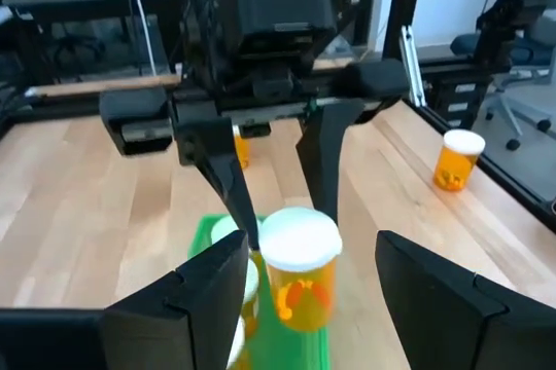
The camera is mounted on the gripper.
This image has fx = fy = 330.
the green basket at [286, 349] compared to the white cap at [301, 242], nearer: white cap
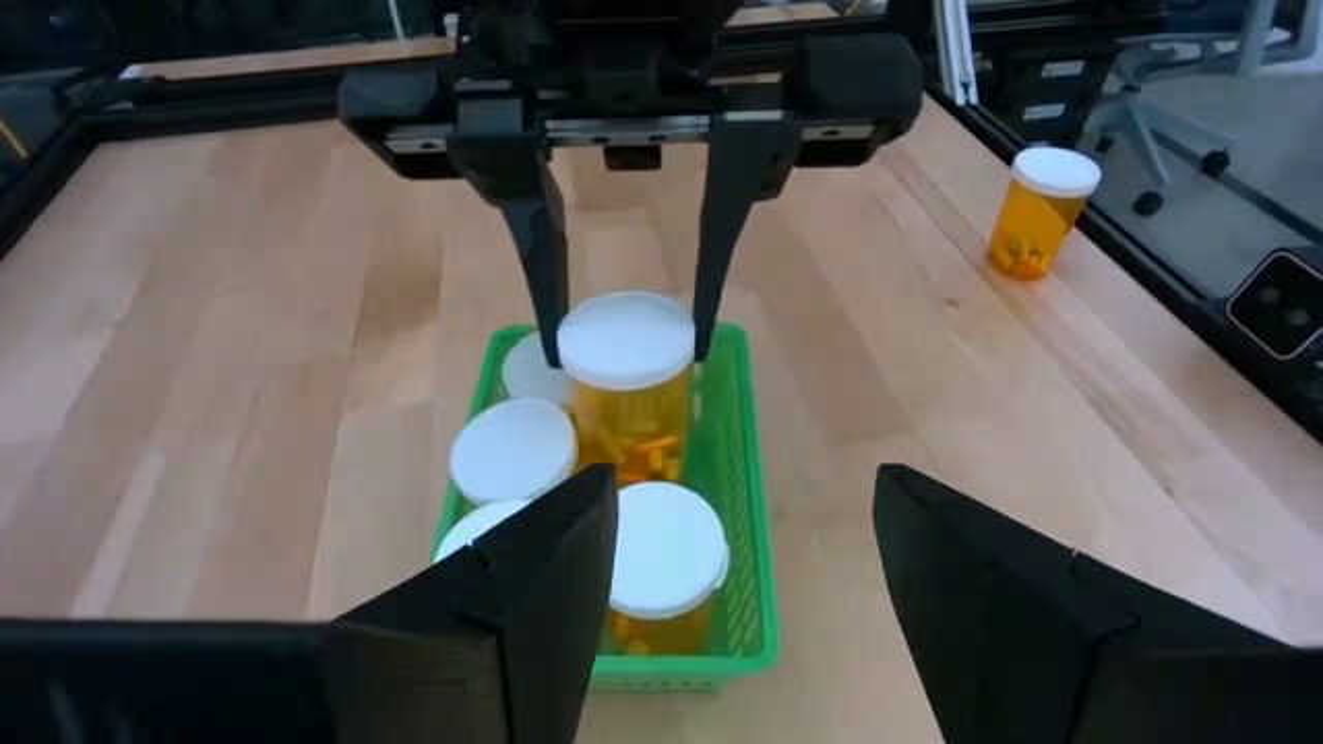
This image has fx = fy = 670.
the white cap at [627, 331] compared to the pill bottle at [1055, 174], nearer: white cap
